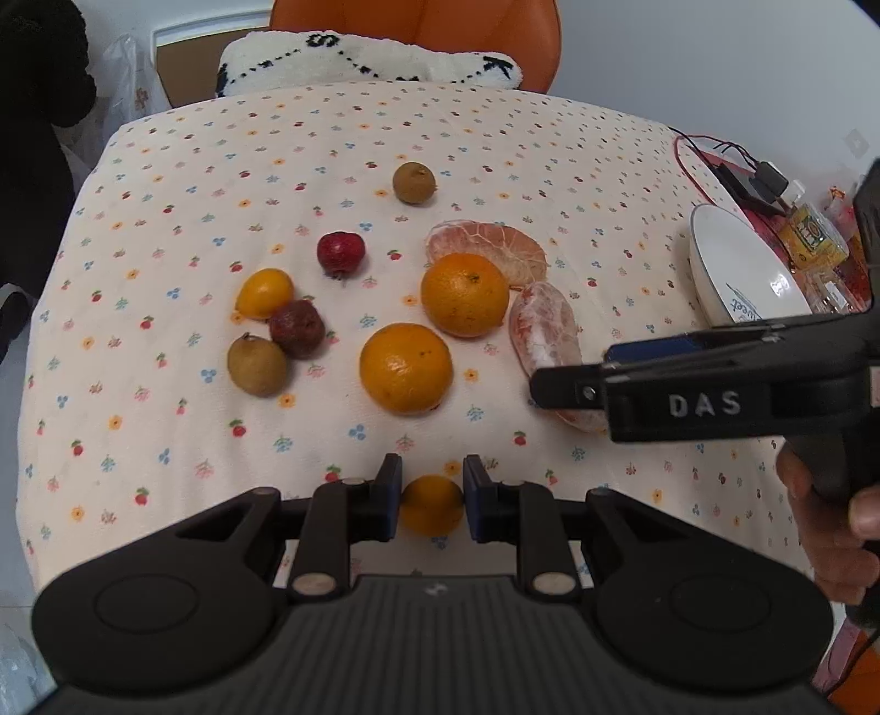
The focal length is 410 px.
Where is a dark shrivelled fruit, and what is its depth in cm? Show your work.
Pixel: (296, 329)
Opposite edges: (281, 307), (315, 353)
Apparent span = √((315 − 281)² + (353 − 307)²) = 57 px
Actual span ≈ 2.5 cm
Distance = focal length × actual span / apparent span = 410 × 2.5 / 57 = 18.0 cm
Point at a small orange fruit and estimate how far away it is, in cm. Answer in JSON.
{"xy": [430, 509], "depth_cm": 13.8}
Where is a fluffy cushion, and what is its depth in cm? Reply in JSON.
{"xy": [362, 60], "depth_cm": 47.6}
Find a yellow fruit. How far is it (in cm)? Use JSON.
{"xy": [264, 292], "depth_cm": 17.3}
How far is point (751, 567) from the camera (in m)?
0.051
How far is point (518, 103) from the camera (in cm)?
36.2
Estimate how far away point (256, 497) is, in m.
0.091
